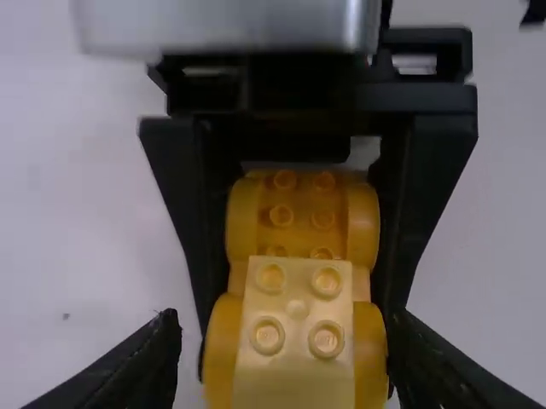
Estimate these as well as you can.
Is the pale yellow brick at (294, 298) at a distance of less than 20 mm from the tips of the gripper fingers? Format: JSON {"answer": true}
